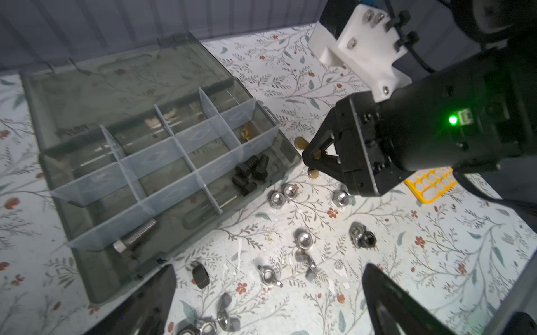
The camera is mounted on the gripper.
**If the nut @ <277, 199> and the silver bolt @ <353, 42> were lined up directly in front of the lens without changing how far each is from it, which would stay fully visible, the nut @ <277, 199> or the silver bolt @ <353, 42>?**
the silver bolt

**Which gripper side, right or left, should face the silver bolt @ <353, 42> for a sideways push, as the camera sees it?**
right

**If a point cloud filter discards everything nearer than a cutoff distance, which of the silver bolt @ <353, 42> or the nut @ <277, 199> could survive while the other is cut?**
the nut

